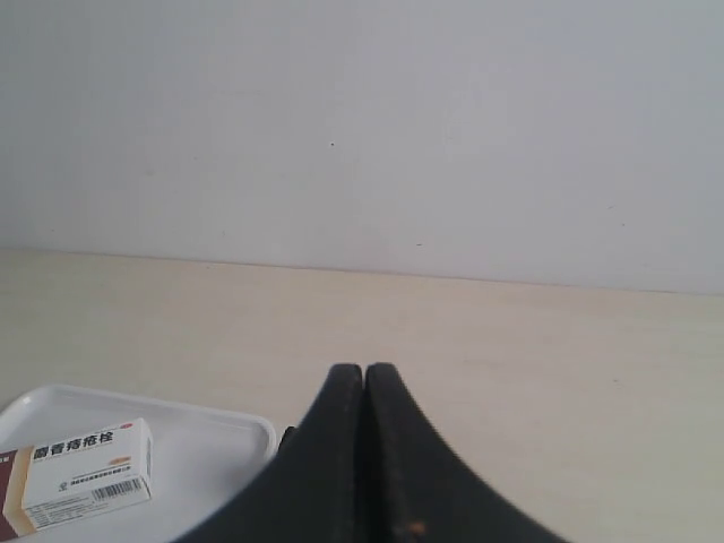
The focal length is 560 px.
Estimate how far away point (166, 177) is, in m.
0.668
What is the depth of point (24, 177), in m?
0.726
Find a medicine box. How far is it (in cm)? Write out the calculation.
Position in the image: (79, 476)
Edge pixels: (68, 438), (88, 517)
Size in the image = sqrt((88 - 68)^2 + (517 - 438)^2) = 81 px
True size: about 6.3 cm
Depth = focal length * true size / size in the image = 560 * 6.3 / 81 = 43.6 cm
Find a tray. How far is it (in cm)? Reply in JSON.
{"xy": [216, 442], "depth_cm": 47.0}
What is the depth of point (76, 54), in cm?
60.5
